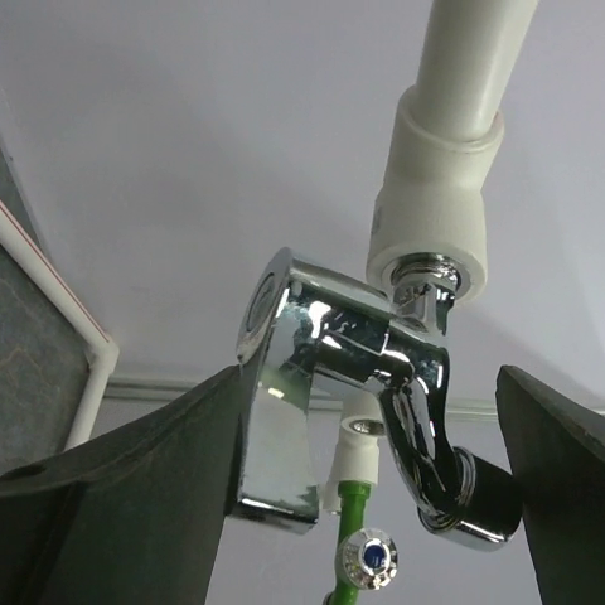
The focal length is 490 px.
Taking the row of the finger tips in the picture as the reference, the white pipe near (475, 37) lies above it.
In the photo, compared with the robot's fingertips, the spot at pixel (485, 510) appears lower.
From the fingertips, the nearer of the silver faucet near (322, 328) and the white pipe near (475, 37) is the silver faucet.
